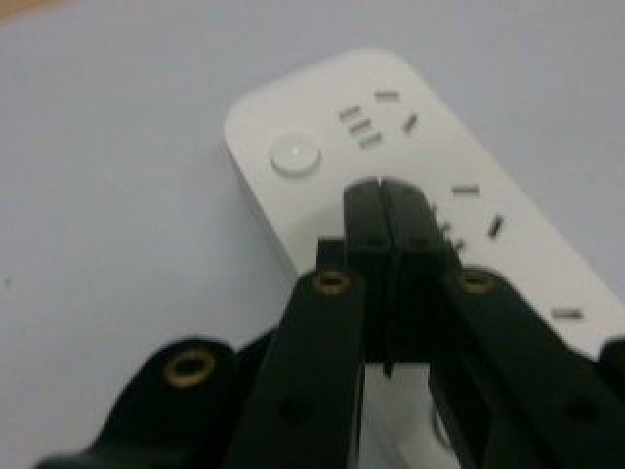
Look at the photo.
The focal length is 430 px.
[request] From the camera's point of view, how much farther is point (49, 57) than point (22, 163)? No need to be exact.
[reply] roughly 28 millimeters
[request] the depth at the button at (295, 155)? No need to be exact.
[reply] roughly 128 millimeters
[request] Depth estimate for point (596, 247), please. No need to be exact.
[reply] roughly 140 millimeters
